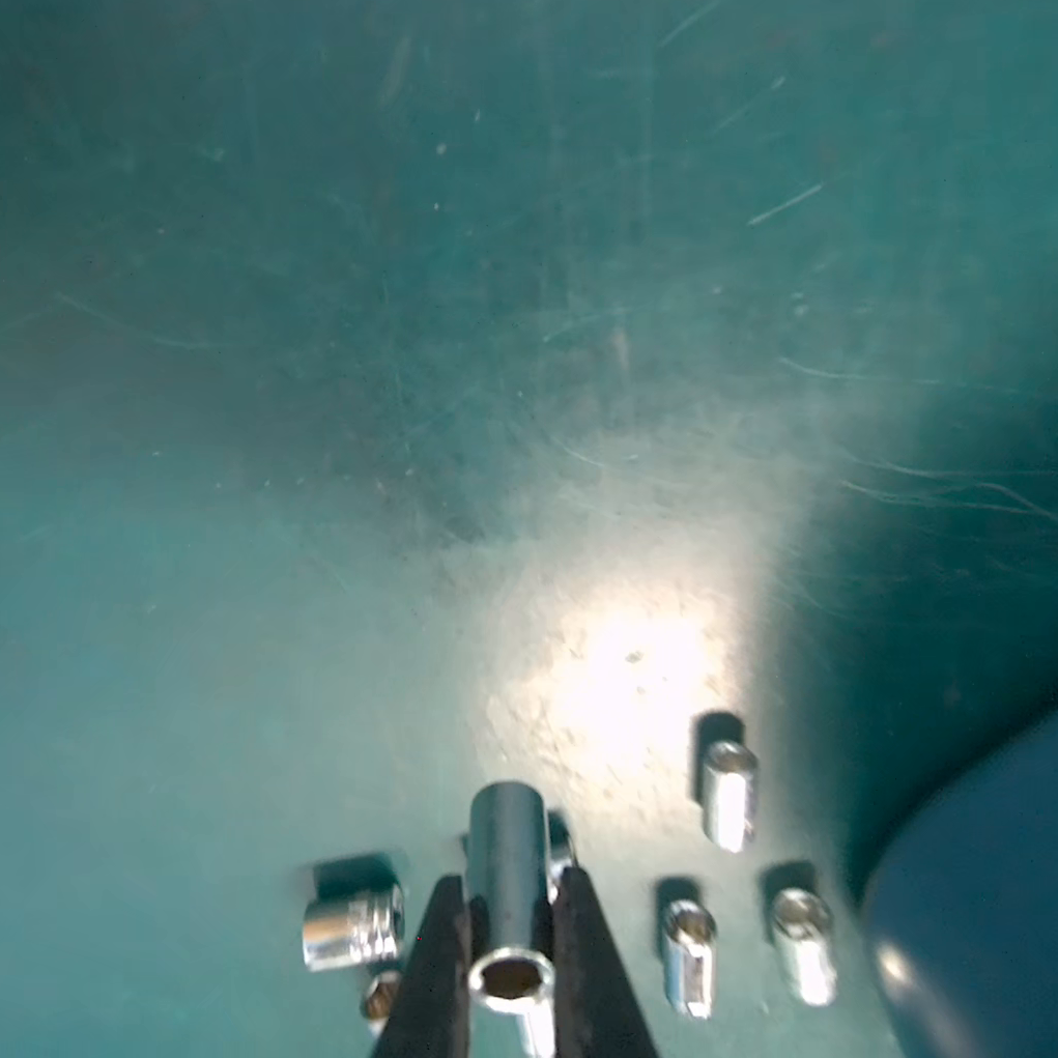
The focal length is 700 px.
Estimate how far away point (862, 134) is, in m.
0.118
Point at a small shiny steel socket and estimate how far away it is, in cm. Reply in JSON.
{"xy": [724, 762], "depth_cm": 15.4}
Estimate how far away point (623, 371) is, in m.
0.130
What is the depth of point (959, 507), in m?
0.140
